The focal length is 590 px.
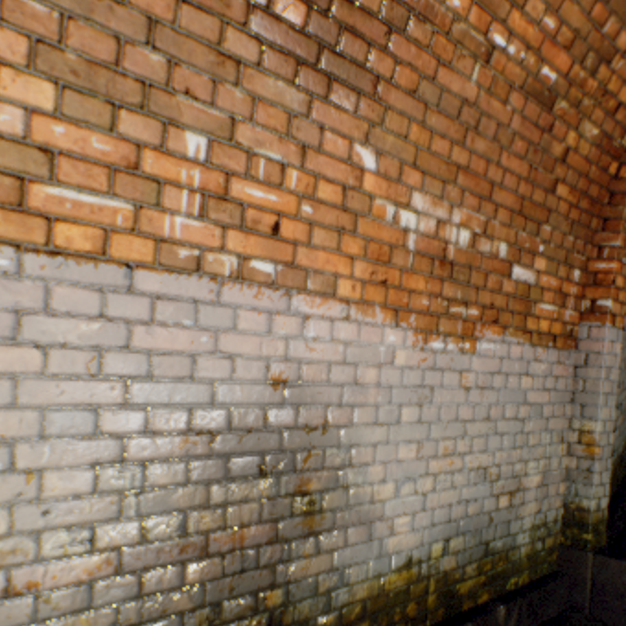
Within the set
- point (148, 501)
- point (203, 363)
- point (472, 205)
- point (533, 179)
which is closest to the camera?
point (148, 501)

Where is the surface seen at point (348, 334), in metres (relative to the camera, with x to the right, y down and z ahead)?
(0.17, 0.11, 2.59)

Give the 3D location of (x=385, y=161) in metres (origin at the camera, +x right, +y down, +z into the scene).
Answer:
(0.34, -0.65, 2.69)

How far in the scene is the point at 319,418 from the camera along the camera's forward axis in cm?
248

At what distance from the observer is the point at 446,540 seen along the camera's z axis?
3013 mm

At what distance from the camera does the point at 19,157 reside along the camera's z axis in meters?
1.82

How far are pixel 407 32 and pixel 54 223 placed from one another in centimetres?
164

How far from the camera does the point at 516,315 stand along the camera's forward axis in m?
3.44

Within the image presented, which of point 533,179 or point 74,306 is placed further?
point 533,179

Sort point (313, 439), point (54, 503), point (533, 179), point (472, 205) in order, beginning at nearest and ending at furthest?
point (54, 503)
point (313, 439)
point (472, 205)
point (533, 179)

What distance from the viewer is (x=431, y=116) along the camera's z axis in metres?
2.82

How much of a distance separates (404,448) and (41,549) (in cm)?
162

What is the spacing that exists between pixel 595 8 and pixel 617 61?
44cm

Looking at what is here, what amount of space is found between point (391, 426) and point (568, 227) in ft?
6.41

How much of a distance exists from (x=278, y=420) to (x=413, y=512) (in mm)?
998

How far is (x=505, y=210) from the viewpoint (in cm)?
329

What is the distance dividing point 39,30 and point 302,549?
196 cm

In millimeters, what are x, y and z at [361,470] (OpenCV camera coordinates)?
(231, 733, 2629)

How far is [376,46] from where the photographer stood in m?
2.55

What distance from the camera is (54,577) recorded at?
1.81 meters

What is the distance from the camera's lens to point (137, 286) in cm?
202

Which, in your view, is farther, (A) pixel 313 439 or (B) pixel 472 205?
(B) pixel 472 205
